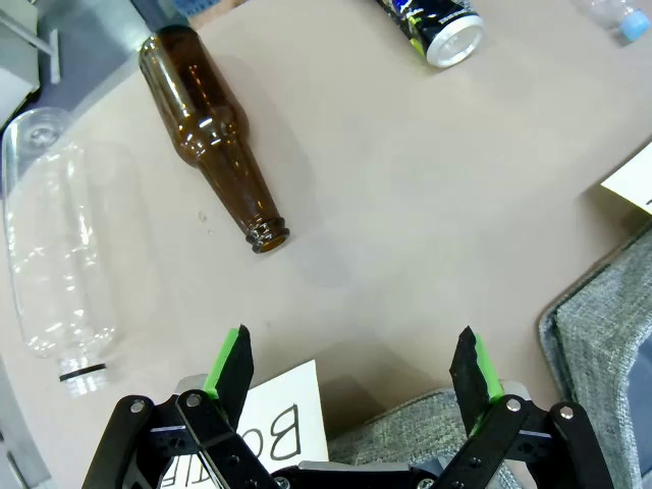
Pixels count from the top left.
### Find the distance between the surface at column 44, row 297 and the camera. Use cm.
about 21.8 centimetres

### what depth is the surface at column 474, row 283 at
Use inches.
about 9.0 inches

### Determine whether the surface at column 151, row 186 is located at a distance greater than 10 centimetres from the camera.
yes

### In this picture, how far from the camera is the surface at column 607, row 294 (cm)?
about 16.7 centimetres

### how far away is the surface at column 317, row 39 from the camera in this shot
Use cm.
about 26.2 centimetres

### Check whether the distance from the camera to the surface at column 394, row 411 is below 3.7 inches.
no

